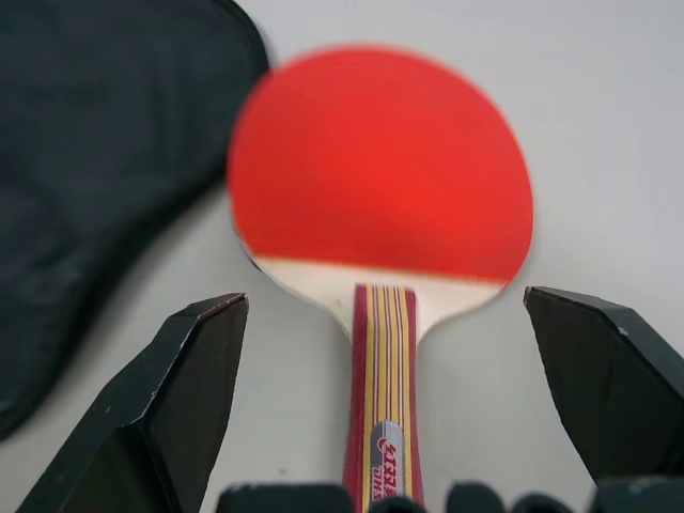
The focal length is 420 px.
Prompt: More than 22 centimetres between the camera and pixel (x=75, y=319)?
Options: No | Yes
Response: No

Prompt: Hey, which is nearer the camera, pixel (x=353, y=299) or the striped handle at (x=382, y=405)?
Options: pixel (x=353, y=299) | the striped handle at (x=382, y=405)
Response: the striped handle at (x=382, y=405)

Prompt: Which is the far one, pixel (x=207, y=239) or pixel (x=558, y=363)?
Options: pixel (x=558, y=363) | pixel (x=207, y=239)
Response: pixel (x=207, y=239)

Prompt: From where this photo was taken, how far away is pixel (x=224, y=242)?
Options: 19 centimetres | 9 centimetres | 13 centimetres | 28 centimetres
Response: 19 centimetres

